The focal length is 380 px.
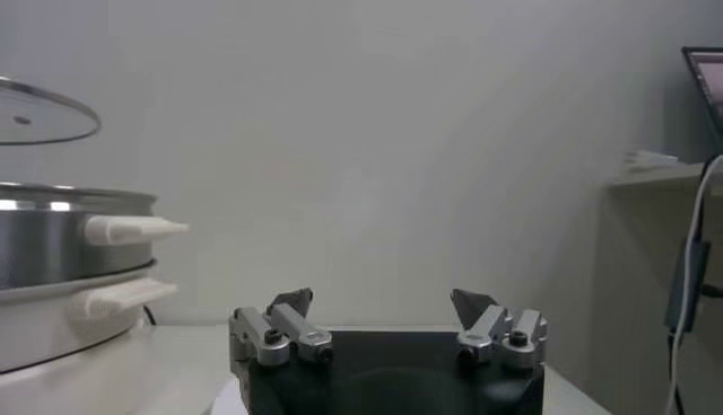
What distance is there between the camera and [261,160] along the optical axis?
0.68 metres

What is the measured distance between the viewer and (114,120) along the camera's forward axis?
0.67 metres

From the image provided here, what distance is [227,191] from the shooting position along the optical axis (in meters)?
0.68

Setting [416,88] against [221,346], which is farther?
[416,88]

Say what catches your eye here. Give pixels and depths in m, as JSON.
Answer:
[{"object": "steamer", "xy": [51, 241], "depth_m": 0.272}]

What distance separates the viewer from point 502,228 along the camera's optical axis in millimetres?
701

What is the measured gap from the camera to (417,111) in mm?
693

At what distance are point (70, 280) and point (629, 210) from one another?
854 mm

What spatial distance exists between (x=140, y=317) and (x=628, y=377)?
0.83 meters

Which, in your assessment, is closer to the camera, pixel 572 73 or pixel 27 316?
pixel 27 316

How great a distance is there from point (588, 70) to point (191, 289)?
847 mm

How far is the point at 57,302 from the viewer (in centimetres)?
27.8

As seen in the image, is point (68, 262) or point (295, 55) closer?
point (68, 262)

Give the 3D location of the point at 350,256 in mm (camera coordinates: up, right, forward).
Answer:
(-82, -27, 685)

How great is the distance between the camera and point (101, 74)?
67.1 centimetres

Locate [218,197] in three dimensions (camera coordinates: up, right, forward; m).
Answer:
(0.025, -0.266, 0.676)

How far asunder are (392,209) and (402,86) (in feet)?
0.75

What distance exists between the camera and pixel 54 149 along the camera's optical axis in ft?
2.19
